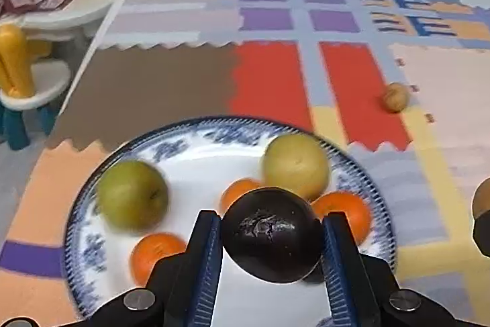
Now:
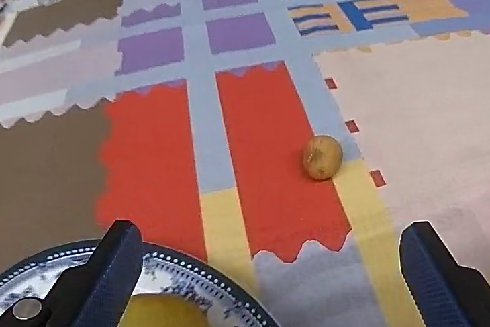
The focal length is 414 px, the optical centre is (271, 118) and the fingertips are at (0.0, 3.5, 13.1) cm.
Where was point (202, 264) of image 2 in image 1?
[317, 138]
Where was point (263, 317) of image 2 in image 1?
[359, 170]
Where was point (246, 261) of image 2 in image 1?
[343, 146]
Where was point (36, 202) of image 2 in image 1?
[179, 95]
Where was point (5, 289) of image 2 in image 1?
[157, 139]
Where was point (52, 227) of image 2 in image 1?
[193, 111]
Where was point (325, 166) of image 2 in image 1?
[398, 104]
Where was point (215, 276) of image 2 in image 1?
[327, 145]
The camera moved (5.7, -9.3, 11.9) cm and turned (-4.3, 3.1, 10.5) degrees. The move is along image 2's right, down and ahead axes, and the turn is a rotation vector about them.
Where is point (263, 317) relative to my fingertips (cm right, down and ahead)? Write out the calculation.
Same point in image 1: (359, 170)
Lens distortion: too large to triangulate
Depth by eye ≈ 18.7 cm
Right of the camera ≈ -0.4 cm
Down from the camera ≈ 9.8 cm
From the fingertips = (right, down, depth) − fingertips = (-0.4, 9.8, 18.7) − (0.0, 3.5, 13.1) = (-0.4, 6.3, 5.6) cm
Between the fingers? no
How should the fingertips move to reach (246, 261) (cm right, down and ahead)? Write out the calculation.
Same point in image 1: (343, 146)
Lens distortion: small
With the camera's turn undone = (343, 146) rotated by (4.3, -3.1, -10.5) degrees = (321, 104)
Shift in y = 104 − 261 = -157 px
Pixels from centre = 104 − 118 = -14 px
Depth = (focal length × move down − pixels from centre × move ahead) ÷ shift = (414 × (-9.3) − (-14) × 11.9) ÷ (-157) = (-3850.2 − (-166.6)) ÷ (-157) = -3683.6 ÷ (-157) = 23.5 cm
Right of the camera ≈ -1.5 cm
Down from the camera ≈ 8.4 cm
From the fingertips = (right, down, depth) − fingertips = (-1.5, 8.4, 23.5) − (0.0, 3.5, 13.1) = (-1.5, 4.9, 10.4) cm
Between the fingers? no
